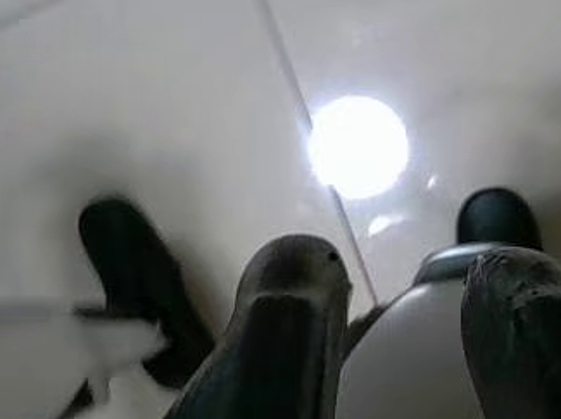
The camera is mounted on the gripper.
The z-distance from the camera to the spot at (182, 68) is 64.3 centimetres.
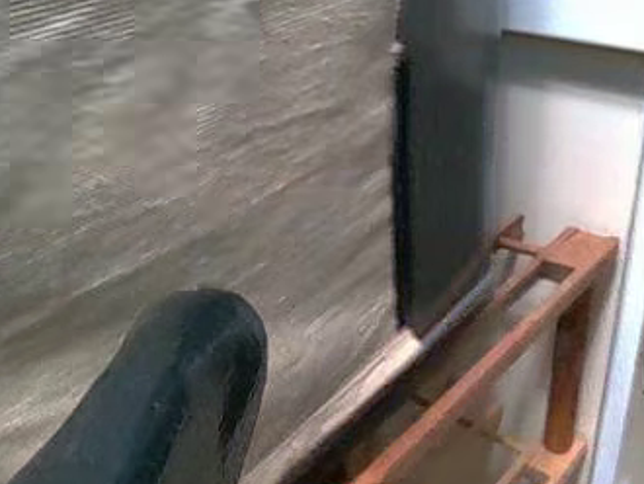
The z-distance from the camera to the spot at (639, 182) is 48.1 centimetres.
